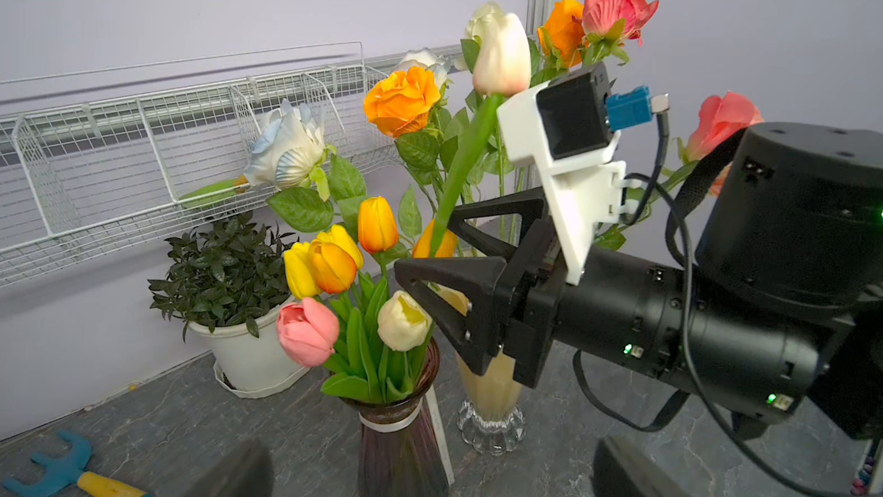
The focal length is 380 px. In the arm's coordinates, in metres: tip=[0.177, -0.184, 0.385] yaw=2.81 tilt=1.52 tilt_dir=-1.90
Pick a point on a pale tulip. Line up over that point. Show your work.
Pale tulip: pixel (403, 321)
Going straight down, the gripper lands: below the image
Gap right in the image ≈ -0.018 m
Gap up in the image ≈ 0.141 m
Image right, in the arm's axes = (cos(yaw), sin(yaw)) = (cos(2.81), sin(2.81)) = (-0.946, 0.326)
Image up, in the arm's axes = (-sin(yaw), cos(yaw)) = (-0.326, -0.946)
Move = gap right × image right + gap up × image up = -0.018 × (-0.946, 0.326) + 0.141 × (-0.326, -0.946) = (-0.029, -0.139) m
Target = tip + move = (0.177, -0.184) + (-0.029, -0.139) = (0.148, -0.323) m
Distance to move = √((-0.029)² + (-0.139)²) = 0.142 m
Lined up to begin with (within 0.02 m)? 0.142 ≥ 0.02, so no
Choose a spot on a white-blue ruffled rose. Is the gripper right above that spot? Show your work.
White-blue ruffled rose: pixel (288, 149)
Going straight down, the gripper lands: below the image
Gap right in the image ≈ -0.113 m
Gap up in the image ≈ 0.252 m
Image right, in the arm's axes = (cos(yaw), sin(yaw)) = (cos(2.81), sin(2.81)) = (-0.946, 0.326)
Image up, in the arm's axes = (-sin(yaw), cos(yaw)) = (-0.326, -0.946)
Move = gap right × image right + gap up × image up = -0.113 × (-0.946, 0.326) + 0.252 × (-0.326, -0.946) = (0.025, -0.275) m
Target = tip + move = (0.177, -0.184) + (0.025, -0.275) = (0.202, -0.459) m
Distance to move = √(0.025² + (-0.275)²) = 0.276 m
Lined up (within 0.02 m)? 0.276 ≥ 0.02, so no
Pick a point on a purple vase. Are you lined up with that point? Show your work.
Purple vase: pixel (403, 488)
Going straight down, the gripper lands: below the image
Gap right in the image ≈ -0.035 m
Gap up in the image ≈ 0.151 m
Image right, in the arm's axes = (cos(yaw), sin(yaw)) = (cos(2.81), sin(2.81)) = (-0.946, 0.326)
Image up, in the arm's axes = (-sin(yaw), cos(yaw)) = (-0.326, -0.946)
Move = gap right × image right + gap up × image up = -0.035 × (-0.946, 0.326) + 0.151 × (-0.326, -0.946) = (-0.016, -0.154) m
Target = tip + move = (0.177, -0.184) + (-0.016, -0.154) = (0.161, -0.338) m
Distance to move = √((-0.016)² + (-0.154)²) = 0.155 m
Lined up (within 0.02 m)? 0.155 ≥ 0.02, so no
